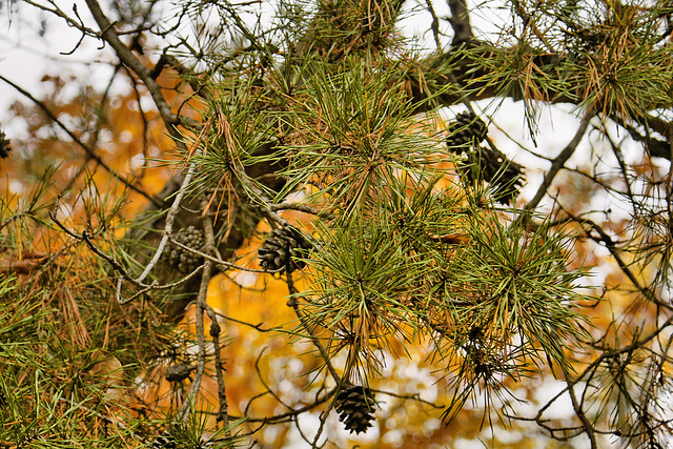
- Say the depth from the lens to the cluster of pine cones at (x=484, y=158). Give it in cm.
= 64.3
